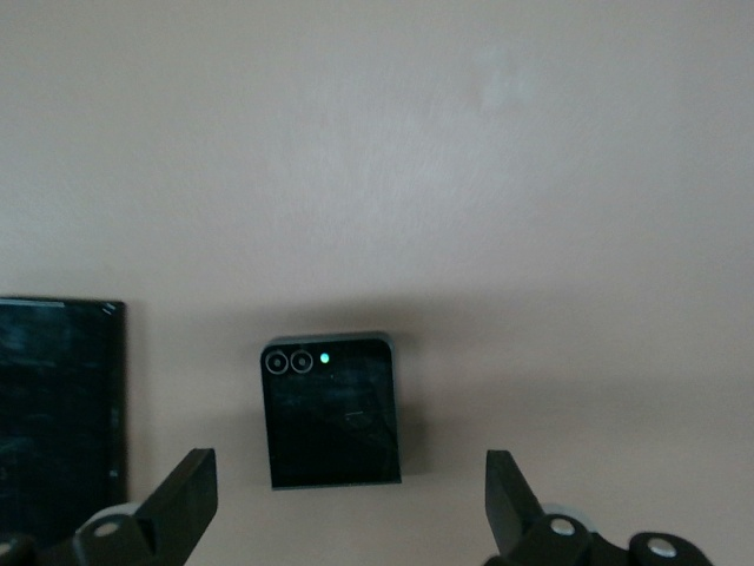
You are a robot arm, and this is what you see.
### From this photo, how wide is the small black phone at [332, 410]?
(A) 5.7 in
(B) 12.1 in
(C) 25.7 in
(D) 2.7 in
(D) 2.7 in

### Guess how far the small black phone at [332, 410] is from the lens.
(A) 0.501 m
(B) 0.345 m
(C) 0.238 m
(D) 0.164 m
(C) 0.238 m

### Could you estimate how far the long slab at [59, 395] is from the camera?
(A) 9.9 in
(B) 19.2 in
(A) 9.9 in

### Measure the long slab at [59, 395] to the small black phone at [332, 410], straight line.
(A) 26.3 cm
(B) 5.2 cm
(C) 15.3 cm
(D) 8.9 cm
(C) 15.3 cm

